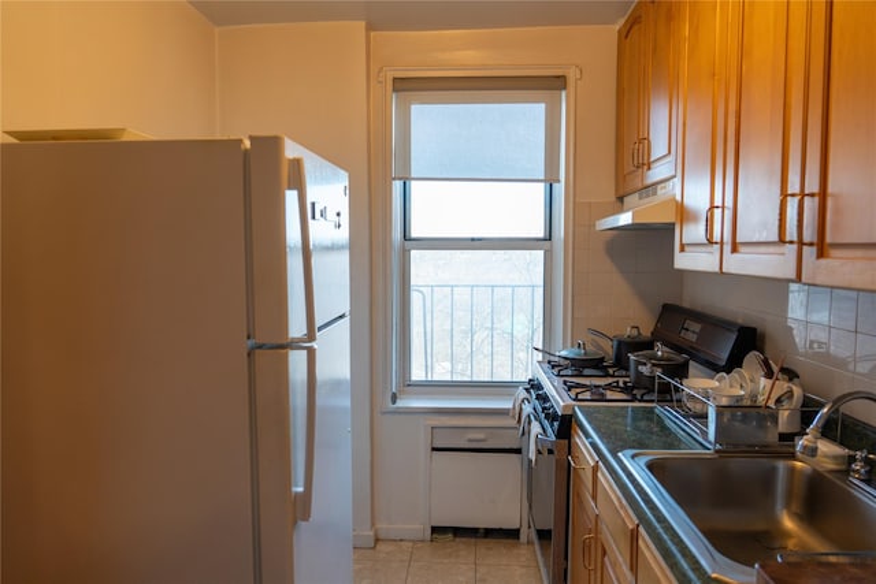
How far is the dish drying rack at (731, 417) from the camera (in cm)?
142.4
